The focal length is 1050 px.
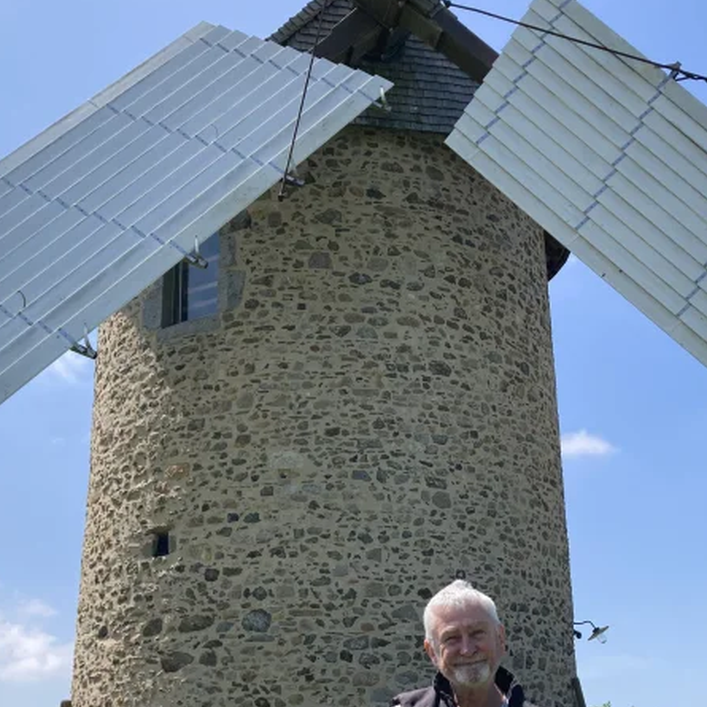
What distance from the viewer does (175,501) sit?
8817mm

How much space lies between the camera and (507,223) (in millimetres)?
10271

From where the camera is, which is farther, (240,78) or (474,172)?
(474,172)

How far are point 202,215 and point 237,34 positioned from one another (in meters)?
2.40

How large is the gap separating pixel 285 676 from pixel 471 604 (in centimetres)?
584

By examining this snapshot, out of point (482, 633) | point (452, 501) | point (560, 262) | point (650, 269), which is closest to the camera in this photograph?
point (482, 633)

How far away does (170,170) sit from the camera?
7720mm

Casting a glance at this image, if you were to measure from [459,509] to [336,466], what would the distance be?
113cm

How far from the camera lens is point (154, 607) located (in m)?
8.63

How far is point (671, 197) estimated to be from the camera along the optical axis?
782 cm

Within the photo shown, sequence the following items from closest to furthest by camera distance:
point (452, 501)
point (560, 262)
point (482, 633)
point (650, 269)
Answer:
1. point (482, 633)
2. point (650, 269)
3. point (452, 501)
4. point (560, 262)

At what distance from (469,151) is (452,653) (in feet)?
19.5

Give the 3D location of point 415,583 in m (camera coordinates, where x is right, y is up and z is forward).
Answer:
(0.50, -1.87, 8.46)

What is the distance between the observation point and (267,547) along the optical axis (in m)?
8.44

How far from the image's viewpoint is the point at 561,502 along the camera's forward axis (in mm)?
10092

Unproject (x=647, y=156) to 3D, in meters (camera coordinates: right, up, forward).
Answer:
(2.19, 1.47, 7.97)

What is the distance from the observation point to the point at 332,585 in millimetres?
8343

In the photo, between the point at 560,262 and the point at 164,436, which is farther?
the point at 560,262

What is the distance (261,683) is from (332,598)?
87 cm

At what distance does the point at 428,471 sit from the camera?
28.9ft

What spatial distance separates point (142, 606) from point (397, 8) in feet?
18.8

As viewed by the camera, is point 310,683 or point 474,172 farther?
point 474,172

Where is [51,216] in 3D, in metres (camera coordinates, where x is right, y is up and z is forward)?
(-2.15, 0.97, 7.55)
